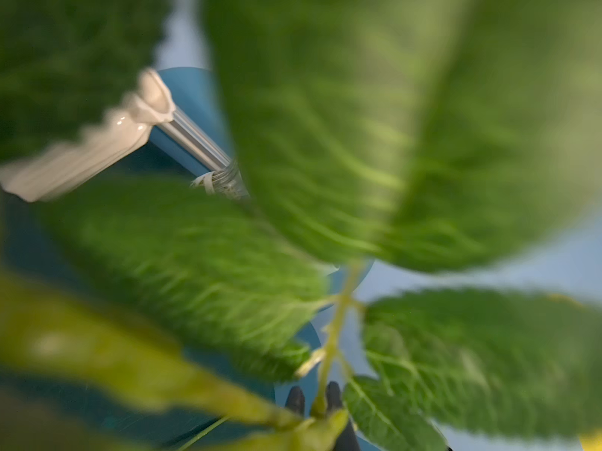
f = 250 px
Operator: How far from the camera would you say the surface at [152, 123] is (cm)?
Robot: 22.2 centimeters.
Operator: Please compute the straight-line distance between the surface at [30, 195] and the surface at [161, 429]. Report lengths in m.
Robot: 0.276 meters.
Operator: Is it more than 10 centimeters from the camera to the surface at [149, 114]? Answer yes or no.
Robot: Yes.
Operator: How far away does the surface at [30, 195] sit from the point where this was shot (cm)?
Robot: 25.8 centimeters.
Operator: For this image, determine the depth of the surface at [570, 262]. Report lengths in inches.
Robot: 16.9 inches.
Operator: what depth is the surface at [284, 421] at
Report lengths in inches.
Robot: 2.5 inches.
